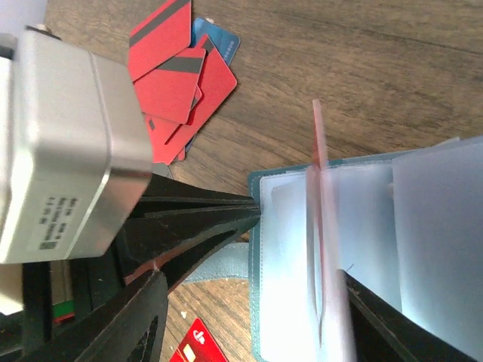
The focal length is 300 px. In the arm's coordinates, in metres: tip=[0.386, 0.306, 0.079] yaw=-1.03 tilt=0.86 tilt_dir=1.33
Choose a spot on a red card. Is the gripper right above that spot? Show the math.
Red card: pixel (163, 34)
Going straight down, the gripper lands at: (318, 266)
Error right in the image ~ -0.129 m
Error up in the image ~ 0.171 m
Image right, in the arm's axes = (cos(yaw), sin(yaw)) = (cos(-1.03), sin(-1.03)) = (0.515, -0.857)
Image up, in the arm's axes = (-sin(yaw), cos(yaw)) = (0.857, 0.515)
Move = error right * image right + error up * image up = -0.129 * (0.515, -0.857) + 0.171 * (0.857, 0.515) = (0.080, 0.199) m
Goal = tip + move = (0.386, 0.306) + (0.080, 0.199) = (0.466, 0.505) m
Distance to move = sqrt(0.080**2 + 0.199**2) = 0.214 m
Lined up (within 0.02 m)? 0.214 >= 0.02, so no
